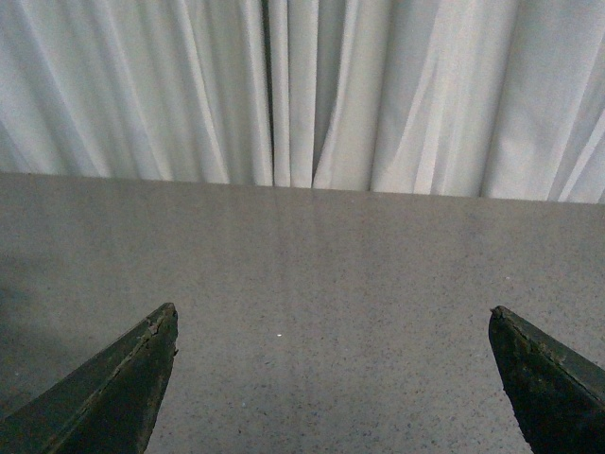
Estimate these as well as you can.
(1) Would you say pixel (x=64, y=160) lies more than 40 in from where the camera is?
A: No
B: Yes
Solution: A: No
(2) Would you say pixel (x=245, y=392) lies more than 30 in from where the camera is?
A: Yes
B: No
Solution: B: No
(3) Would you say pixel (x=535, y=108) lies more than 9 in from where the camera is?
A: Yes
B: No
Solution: A: Yes
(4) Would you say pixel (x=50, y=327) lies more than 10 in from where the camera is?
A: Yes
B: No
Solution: A: Yes
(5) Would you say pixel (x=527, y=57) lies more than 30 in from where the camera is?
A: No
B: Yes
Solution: A: No
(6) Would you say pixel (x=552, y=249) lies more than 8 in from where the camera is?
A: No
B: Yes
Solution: B: Yes
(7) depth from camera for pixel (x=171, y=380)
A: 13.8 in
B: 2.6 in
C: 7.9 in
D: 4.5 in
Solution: A: 13.8 in
